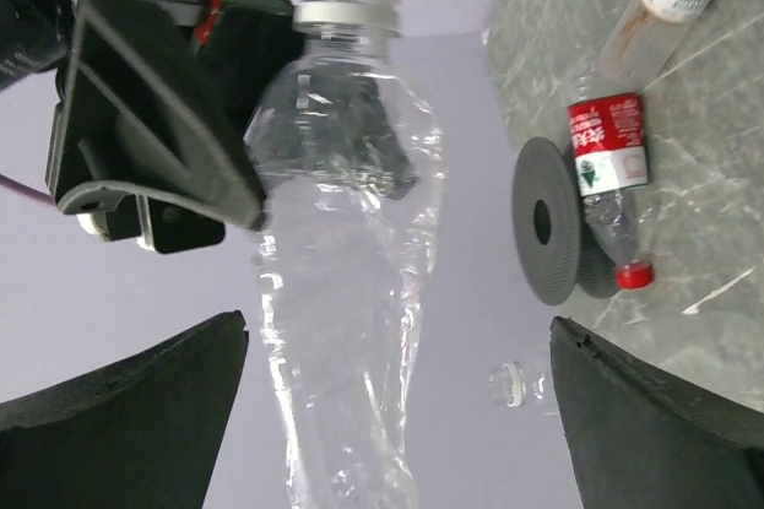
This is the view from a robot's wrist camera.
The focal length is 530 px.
In terms of width, is the red-label bottle smaller than 10 cm?
A: Yes
B: No
Answer: A
Considering only the image's vertical axis, to reach the red-label bottle, which way does the red cap at x=633, y=274 need to move?
A: down
B: up
Answer: B
Assuming the camera doesn't move, which way should the red cap at x=633, y=274 be pushed sideways so it sits in the horizontal centre of the image?
A: right
B: left
Answer: B
